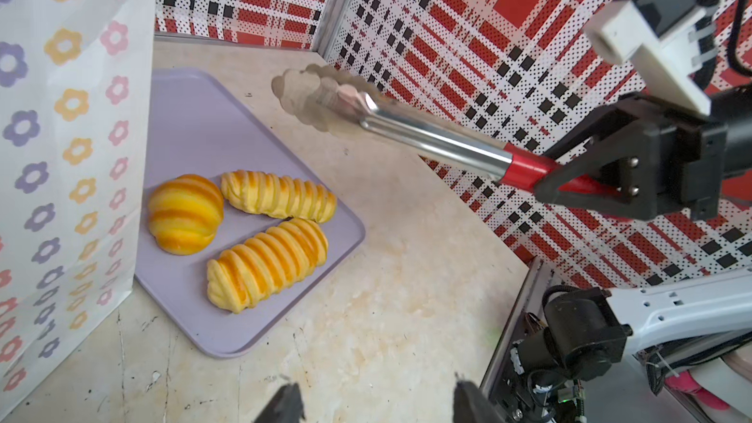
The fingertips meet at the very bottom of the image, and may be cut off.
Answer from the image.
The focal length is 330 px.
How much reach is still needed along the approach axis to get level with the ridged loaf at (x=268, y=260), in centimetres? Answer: ~22 centimetres
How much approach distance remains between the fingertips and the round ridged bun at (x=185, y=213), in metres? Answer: ~0.23 metres
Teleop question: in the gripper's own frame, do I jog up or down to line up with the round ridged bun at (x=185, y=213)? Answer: down
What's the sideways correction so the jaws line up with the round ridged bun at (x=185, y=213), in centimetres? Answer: 19 centimetres left
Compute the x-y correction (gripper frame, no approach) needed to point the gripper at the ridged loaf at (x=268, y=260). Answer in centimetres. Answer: 11 centimetres left, 10 centimetres down
